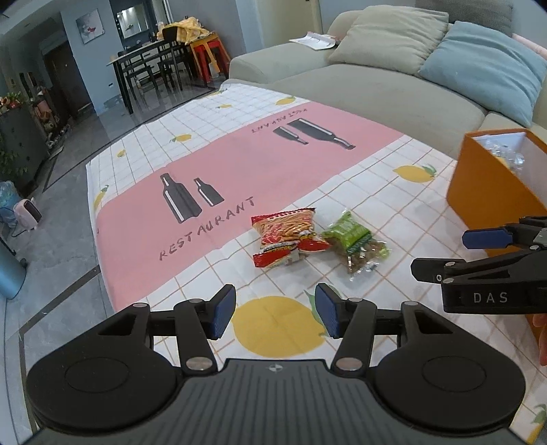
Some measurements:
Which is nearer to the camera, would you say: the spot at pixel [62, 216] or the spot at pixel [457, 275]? Pretty sure it's the spot at pixel [457, 275].
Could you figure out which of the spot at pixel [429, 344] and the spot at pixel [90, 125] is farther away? That would be the spot at pixel [90, 125].
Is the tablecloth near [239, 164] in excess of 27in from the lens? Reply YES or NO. NO
